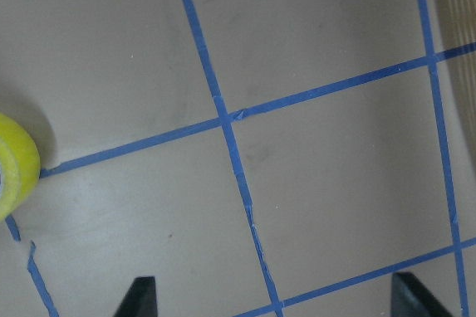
I need to know whether the tape at pixel (3, 138) is less than 66 cm from the hand's fingertips. Answer: Yes.
